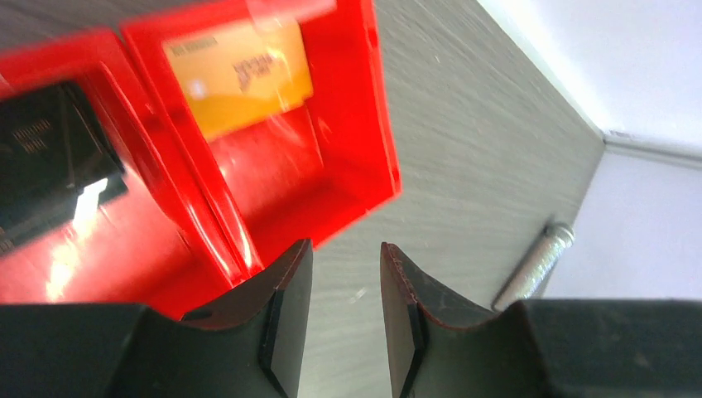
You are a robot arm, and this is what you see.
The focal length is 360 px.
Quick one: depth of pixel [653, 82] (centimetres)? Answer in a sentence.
Pixel [653, 82] sits 45.5 centimetres from the camera.
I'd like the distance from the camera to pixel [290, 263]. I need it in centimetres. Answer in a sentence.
Seen from the camera, pixel [290, 263] lies at a depth of 11.0 centimetres.
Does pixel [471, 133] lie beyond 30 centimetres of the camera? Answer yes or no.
yes
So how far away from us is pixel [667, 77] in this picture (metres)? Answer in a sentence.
Measured from the camera, pixel [667, 77] is 0.429 metres away.
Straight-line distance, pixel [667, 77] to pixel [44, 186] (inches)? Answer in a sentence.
Pixel [667, 77] and pixel [44, 186] sit about 24.0 inches from each other.
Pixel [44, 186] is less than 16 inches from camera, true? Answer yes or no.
yes
